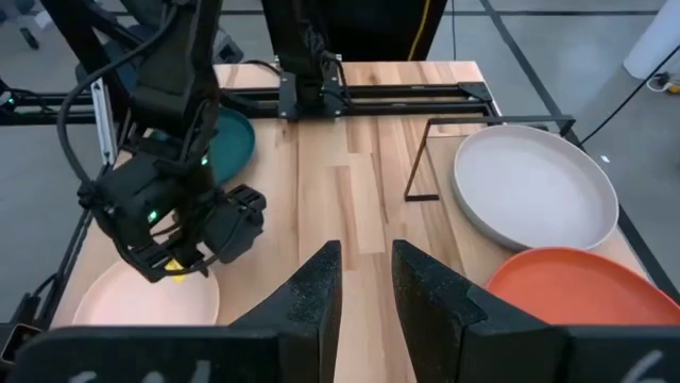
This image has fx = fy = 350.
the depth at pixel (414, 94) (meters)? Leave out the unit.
0.755
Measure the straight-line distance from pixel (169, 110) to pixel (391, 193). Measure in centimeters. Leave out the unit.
39.2
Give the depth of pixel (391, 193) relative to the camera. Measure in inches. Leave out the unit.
23.9
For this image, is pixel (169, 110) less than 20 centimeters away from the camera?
no
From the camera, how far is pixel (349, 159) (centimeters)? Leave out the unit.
65.0
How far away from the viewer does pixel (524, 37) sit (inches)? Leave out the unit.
100.3
